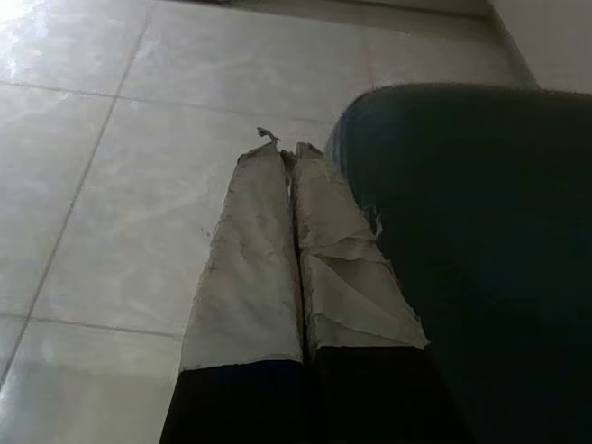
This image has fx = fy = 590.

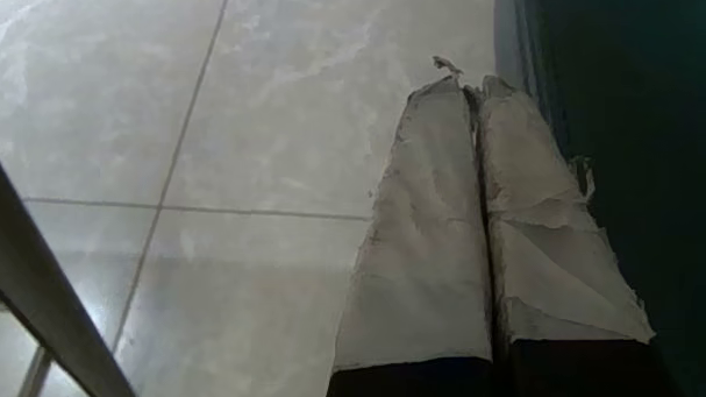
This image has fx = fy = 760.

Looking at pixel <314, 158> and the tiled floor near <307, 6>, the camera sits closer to pixel <314, 158>.
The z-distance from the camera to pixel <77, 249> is 0.91 m.
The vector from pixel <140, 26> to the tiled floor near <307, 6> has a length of 0.26 m.
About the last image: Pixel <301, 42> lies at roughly 1.13 m from the camera.
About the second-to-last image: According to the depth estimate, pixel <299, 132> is 1.30 m from the camera.
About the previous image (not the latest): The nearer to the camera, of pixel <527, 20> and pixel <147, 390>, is pixel <147, 390>.
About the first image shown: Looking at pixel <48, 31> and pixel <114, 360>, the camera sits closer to pixel <114, 360>.
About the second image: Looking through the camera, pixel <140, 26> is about 1.16 m away.
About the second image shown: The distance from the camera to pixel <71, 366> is 0.67 m.
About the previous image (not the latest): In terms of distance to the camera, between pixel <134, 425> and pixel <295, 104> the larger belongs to pixel <295, 104>.
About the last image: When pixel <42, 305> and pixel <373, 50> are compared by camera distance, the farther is pixel <373, 50>.
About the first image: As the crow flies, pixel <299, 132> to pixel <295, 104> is 0.10 m.
